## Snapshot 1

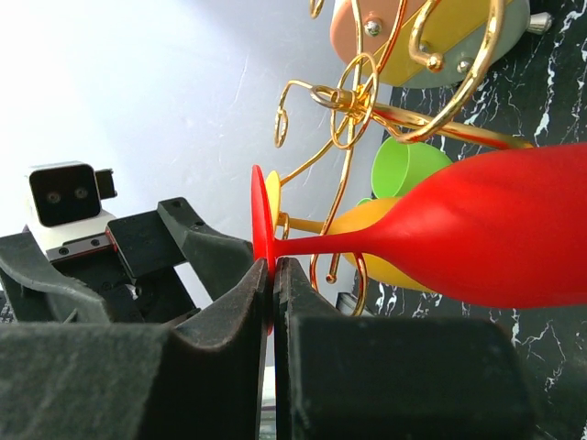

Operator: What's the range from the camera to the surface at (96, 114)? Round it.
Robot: about 66 centimetres
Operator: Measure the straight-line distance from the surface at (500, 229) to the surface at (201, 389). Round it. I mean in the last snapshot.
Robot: about 14 centimetres
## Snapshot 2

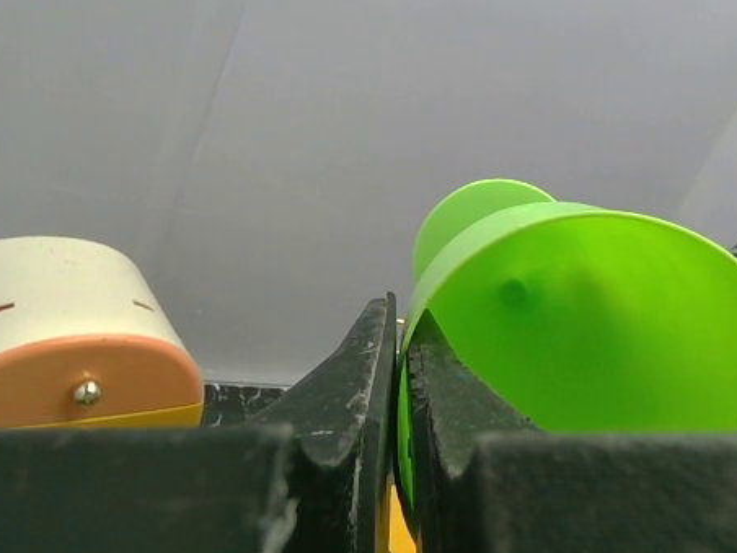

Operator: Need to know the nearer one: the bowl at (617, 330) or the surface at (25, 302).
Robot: the bowl at (617, 330)
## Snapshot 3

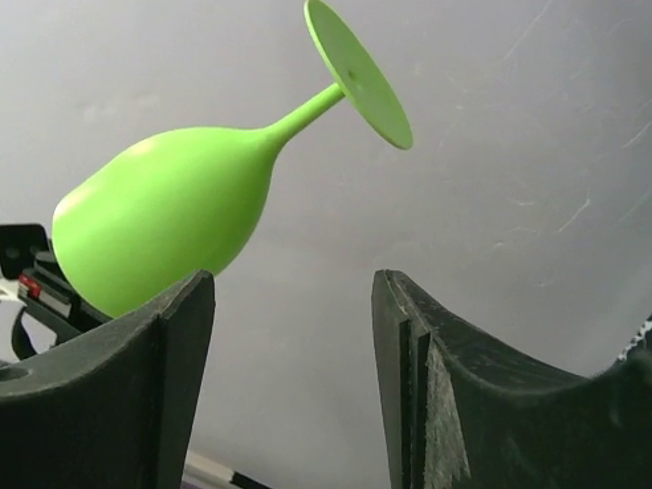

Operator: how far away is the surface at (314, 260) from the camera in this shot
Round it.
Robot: about 66 centimetres
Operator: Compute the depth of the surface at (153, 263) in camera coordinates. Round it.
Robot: about 24 centimetres
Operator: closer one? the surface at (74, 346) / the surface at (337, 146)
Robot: the surface at (74, 346)
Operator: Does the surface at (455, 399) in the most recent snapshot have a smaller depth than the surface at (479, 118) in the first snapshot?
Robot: yep
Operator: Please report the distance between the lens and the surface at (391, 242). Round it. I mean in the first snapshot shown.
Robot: about 16 centimetres
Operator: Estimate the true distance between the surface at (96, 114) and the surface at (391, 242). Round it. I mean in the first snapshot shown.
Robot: about 68 centimetres
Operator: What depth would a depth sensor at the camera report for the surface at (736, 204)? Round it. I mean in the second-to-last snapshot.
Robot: about 95 centimetres
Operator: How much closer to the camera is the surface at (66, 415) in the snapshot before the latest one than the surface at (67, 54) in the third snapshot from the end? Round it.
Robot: 10 centimetres
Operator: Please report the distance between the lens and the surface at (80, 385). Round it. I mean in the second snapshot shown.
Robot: about 53 centimetres
